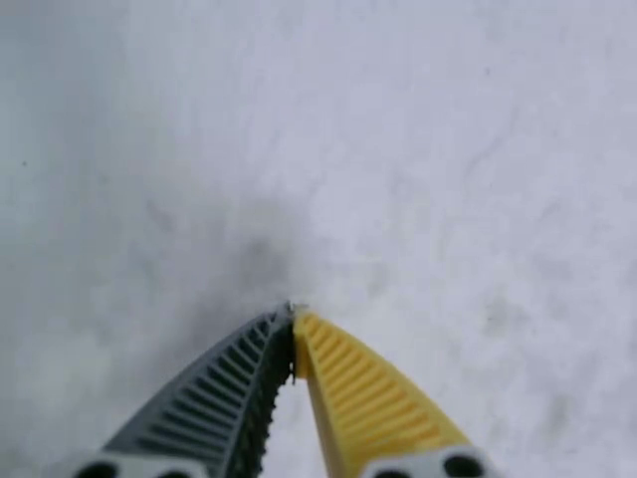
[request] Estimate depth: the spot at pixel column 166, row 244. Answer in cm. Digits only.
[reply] 13.9
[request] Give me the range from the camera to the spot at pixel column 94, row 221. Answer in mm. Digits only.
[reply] 139
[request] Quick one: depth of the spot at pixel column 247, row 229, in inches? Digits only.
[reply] 5.5
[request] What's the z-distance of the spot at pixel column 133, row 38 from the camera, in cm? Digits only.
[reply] 14.0
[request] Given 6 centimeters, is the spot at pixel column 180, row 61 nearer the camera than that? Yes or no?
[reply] No
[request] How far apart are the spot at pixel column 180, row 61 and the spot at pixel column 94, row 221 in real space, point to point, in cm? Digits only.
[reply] 5.6
